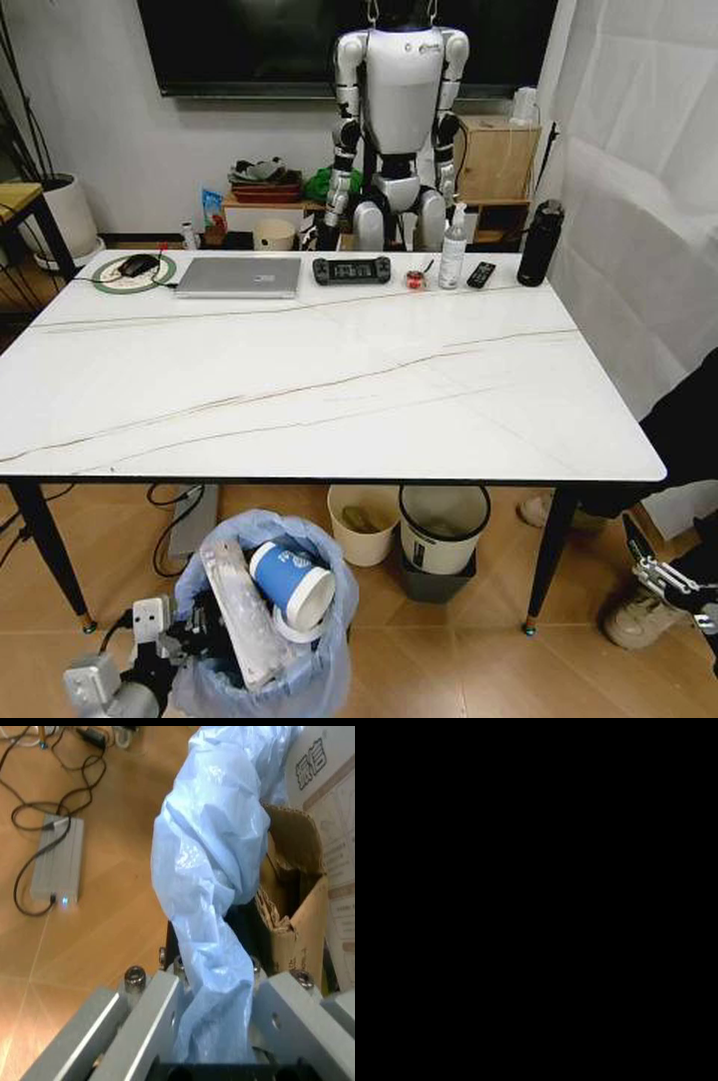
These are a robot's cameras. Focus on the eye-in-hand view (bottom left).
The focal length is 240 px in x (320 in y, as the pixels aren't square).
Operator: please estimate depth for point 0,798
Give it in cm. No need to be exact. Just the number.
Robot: 89
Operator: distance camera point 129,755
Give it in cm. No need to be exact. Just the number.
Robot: 119
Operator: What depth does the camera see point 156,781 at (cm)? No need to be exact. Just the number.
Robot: 117
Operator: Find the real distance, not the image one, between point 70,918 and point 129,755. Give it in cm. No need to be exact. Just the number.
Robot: 72
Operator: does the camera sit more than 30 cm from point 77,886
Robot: Yes
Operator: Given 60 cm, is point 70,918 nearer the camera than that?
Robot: No
